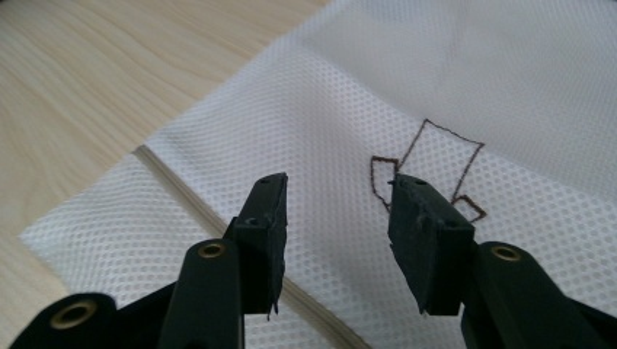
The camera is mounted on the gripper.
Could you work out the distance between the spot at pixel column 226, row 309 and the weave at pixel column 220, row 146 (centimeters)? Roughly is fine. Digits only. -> 13
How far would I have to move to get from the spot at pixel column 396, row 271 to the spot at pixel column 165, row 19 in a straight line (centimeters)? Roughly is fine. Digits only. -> 26
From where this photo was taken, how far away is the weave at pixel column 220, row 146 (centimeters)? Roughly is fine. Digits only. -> 18
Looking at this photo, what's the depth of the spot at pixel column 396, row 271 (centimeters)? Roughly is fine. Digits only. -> 14
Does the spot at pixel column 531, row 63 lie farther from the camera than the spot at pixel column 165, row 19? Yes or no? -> No.
